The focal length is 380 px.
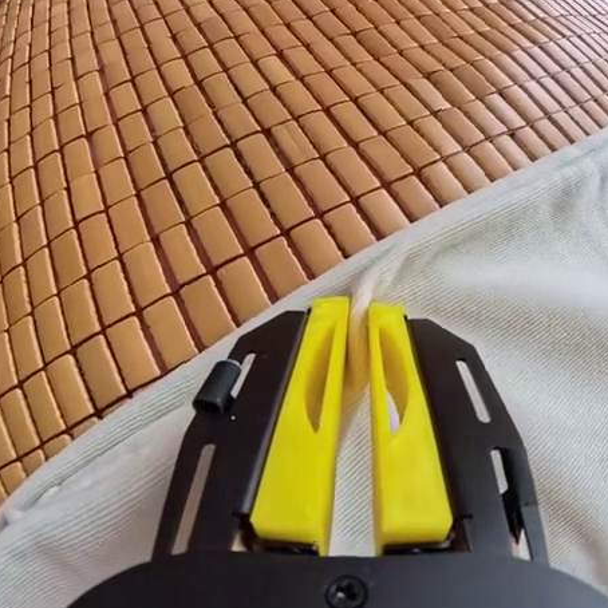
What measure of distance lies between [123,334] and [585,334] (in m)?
0.264

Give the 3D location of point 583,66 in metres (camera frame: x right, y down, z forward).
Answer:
(0.269, -0.241, 0.261)

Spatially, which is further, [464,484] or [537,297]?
[537,297]

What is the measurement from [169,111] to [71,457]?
237 millimetres

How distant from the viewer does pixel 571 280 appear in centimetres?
18.6

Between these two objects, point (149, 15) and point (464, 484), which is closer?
point (464, 484)

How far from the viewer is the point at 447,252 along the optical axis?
186 millimetres

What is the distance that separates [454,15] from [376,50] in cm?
11.2

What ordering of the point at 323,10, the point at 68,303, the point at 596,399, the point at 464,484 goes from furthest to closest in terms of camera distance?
the point at 323,10, the point at 68,303, the point at 596,399, the point at 464,484

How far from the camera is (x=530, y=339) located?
0.574 ft

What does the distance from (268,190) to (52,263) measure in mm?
152

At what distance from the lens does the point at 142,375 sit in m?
0.198

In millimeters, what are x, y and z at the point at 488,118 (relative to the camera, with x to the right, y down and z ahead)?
(137, -144, 245)

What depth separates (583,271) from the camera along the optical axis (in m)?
0.188

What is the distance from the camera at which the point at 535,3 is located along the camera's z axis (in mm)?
294

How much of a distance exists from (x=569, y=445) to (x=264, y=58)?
0.342 m

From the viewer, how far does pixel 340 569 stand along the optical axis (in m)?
0.049

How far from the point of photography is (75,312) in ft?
0.693

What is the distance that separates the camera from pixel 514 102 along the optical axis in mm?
250

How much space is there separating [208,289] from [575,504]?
0.752ft

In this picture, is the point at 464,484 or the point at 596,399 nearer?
the point at 464,484

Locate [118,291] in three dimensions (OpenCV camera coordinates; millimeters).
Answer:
(-111, -7, 213)

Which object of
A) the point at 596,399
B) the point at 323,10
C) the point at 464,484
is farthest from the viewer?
the point at 323,10
